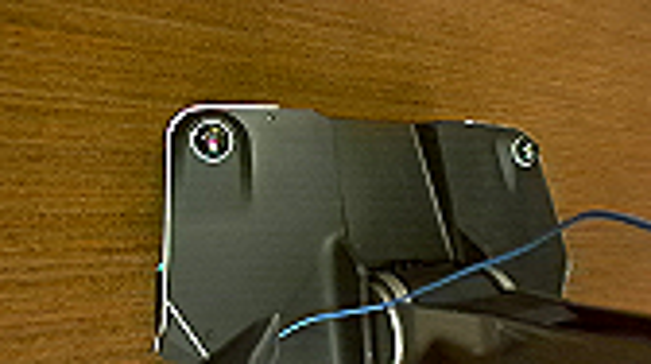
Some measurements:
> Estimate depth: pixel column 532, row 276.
Roughly 0.580 metres.
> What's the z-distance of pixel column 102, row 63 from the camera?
Roughly 0.678 metres.
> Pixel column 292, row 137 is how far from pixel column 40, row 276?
Roughly 0.495 metres.
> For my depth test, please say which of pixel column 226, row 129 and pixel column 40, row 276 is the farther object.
Pixel column 40, row 276.
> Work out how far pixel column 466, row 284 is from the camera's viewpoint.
Roughly 0.421 metres.
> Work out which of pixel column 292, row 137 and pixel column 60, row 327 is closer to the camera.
Pixel column 292, row 137.
